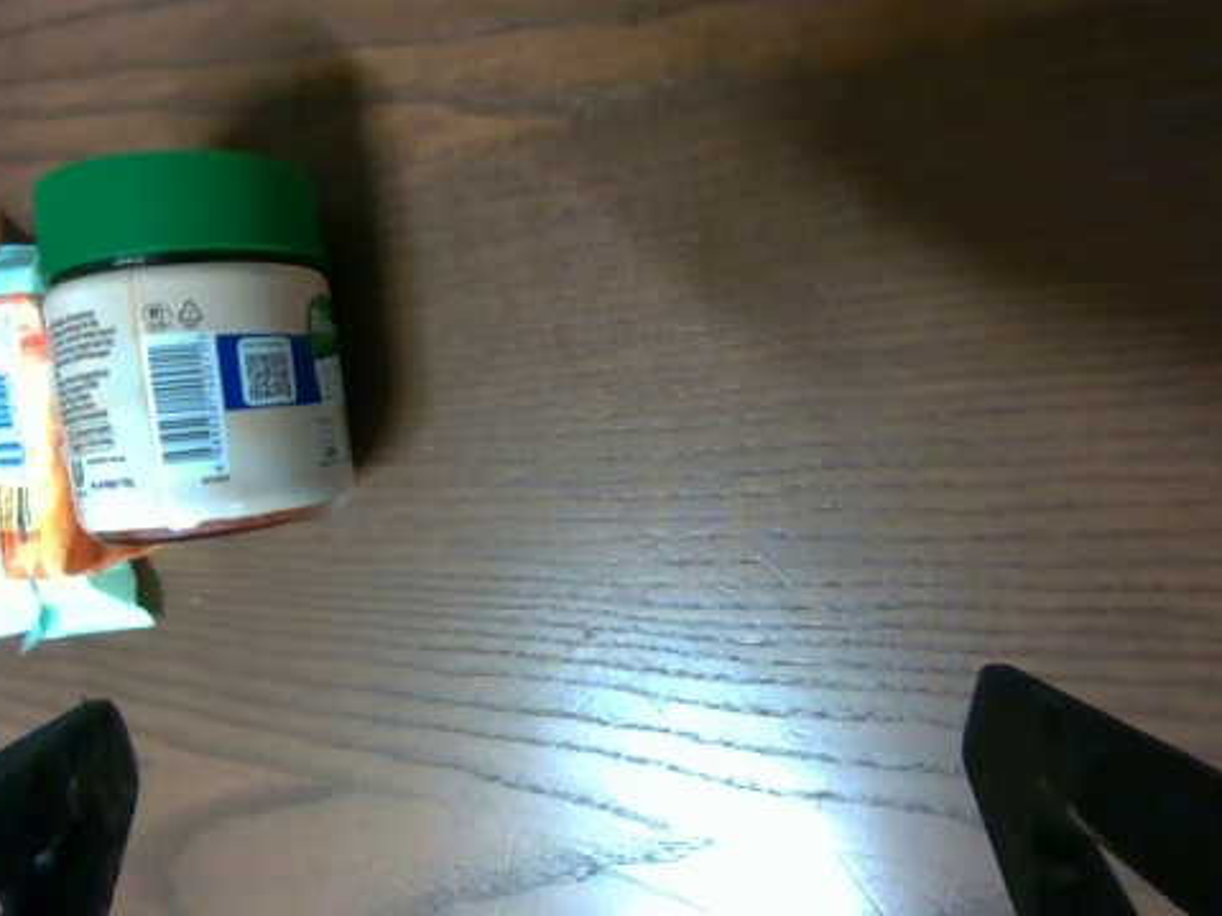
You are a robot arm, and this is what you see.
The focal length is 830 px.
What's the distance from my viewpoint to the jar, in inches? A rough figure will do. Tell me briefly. 7 in or so.
